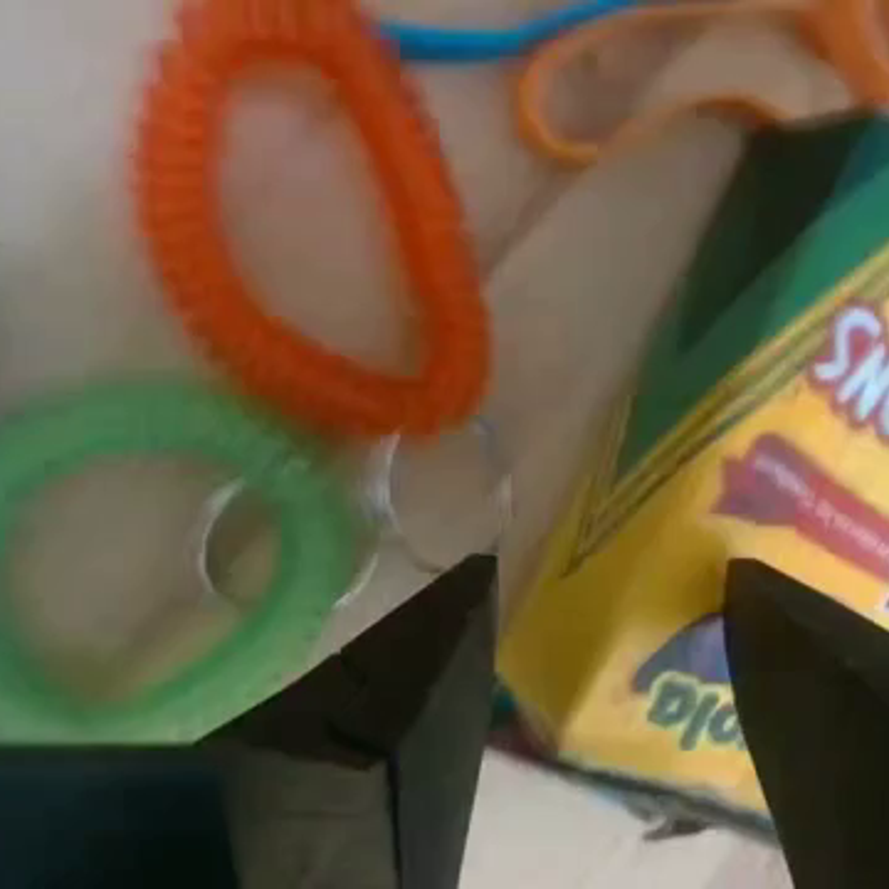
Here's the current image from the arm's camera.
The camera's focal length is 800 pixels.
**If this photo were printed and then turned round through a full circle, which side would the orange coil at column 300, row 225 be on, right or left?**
Left.

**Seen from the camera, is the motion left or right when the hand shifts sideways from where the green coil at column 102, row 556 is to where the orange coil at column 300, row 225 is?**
Right.

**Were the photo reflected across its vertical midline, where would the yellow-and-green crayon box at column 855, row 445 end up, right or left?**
Left.

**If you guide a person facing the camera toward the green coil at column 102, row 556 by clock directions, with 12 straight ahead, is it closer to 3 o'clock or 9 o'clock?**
3 o'clock.

